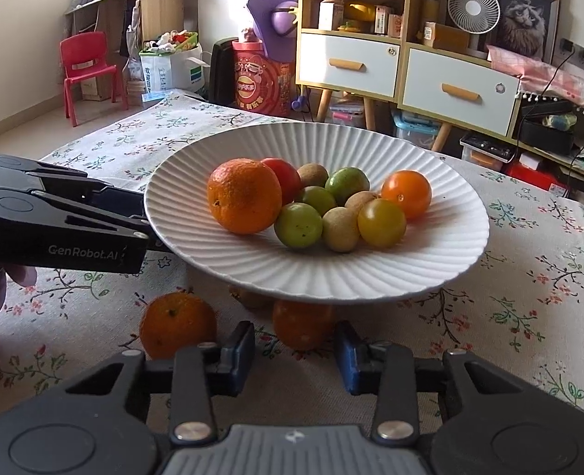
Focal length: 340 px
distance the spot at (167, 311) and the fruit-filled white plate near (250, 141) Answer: 0.172 meters
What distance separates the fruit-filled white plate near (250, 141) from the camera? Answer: 0.270 meters
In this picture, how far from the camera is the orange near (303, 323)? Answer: 0.146 meters
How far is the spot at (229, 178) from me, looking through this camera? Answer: 0.174 meters
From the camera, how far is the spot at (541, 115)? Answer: 0.782 meters
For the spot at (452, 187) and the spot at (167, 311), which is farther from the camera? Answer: the spot at (452, 187)
